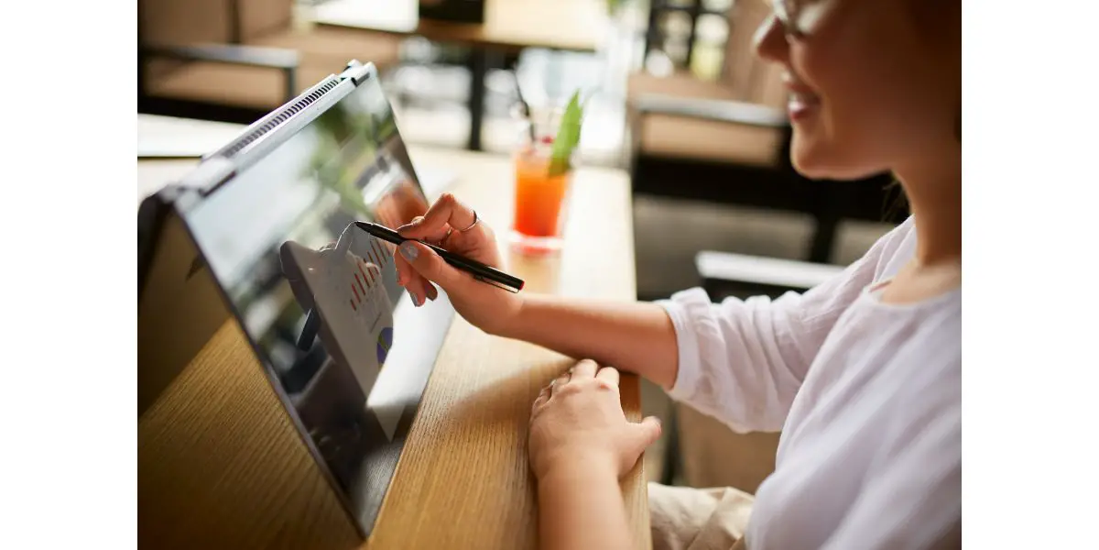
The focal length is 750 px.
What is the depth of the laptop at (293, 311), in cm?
59.5
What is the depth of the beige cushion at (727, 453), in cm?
114.2
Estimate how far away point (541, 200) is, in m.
1.08
